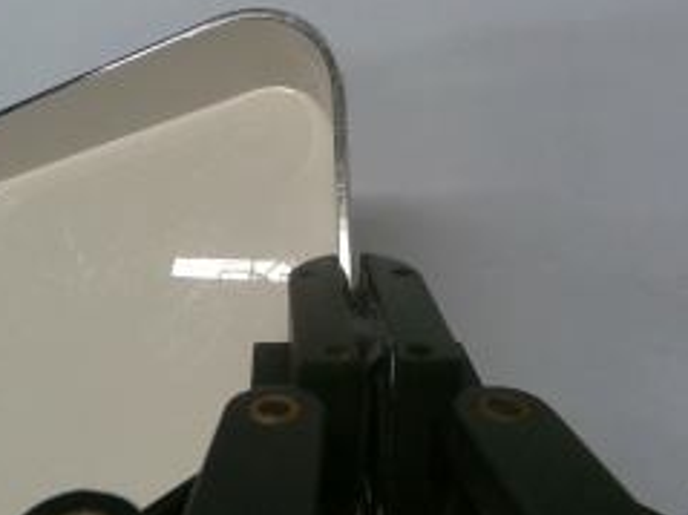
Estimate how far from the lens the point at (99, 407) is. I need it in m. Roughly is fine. 0.16 m
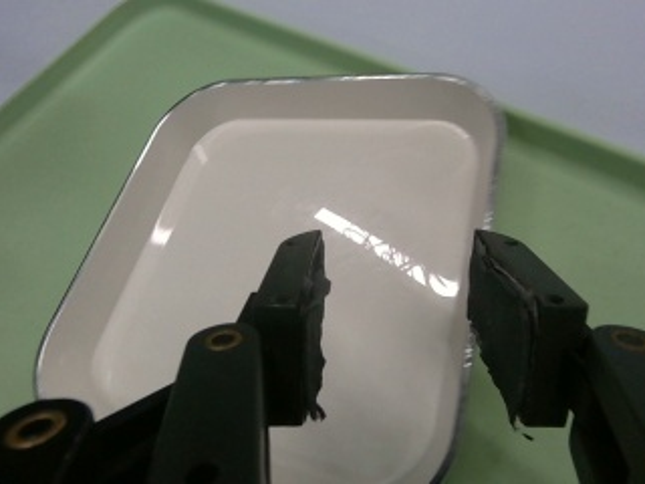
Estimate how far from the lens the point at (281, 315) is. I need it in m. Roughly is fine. 0.07 m
